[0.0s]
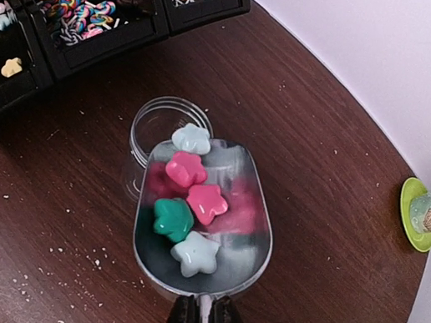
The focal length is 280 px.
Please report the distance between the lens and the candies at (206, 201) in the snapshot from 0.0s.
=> 13.2 cm or so.
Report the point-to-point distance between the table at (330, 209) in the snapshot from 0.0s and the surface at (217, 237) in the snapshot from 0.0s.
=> Roughly 32.1 cm.
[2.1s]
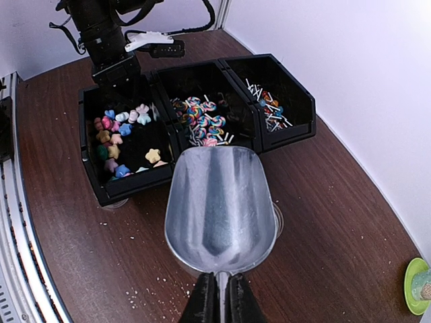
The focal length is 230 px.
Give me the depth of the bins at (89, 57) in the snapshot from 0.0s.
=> 22.0 cm from the camera.
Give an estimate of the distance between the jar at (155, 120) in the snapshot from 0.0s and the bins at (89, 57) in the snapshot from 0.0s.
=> Estimated: 13.0 cm.
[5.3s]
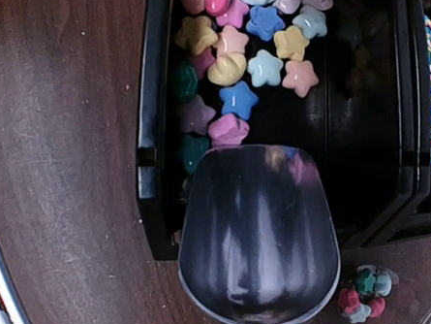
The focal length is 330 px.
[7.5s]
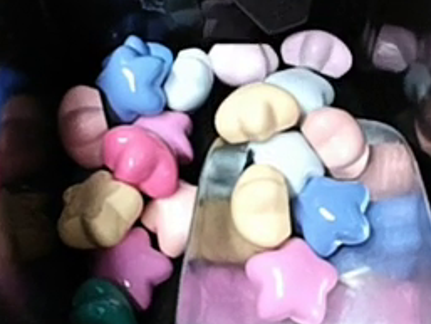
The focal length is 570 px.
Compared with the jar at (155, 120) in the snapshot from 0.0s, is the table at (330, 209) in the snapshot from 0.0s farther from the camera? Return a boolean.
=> True
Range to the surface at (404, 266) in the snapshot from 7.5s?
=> I'd estimate 11.8 cm.
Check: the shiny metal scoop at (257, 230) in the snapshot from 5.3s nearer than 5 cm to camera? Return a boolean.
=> False
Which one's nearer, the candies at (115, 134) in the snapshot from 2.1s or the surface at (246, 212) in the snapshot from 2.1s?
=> The closer one is the surface at (246, 212) in the snapshot from 2.1s.
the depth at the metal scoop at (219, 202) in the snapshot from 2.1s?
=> The depth is 12.9 cm.
